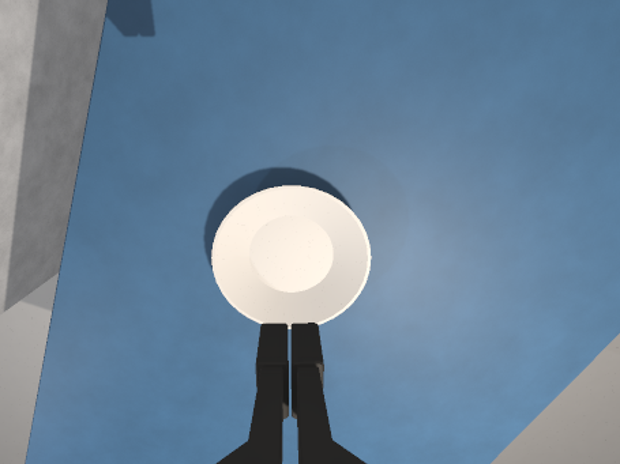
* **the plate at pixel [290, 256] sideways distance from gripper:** right 0.2 cm
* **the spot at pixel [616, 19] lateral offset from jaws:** right 25.0 cm
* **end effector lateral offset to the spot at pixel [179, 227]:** left 10.5 cm
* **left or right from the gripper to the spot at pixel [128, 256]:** left
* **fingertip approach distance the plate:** 20.8 cm
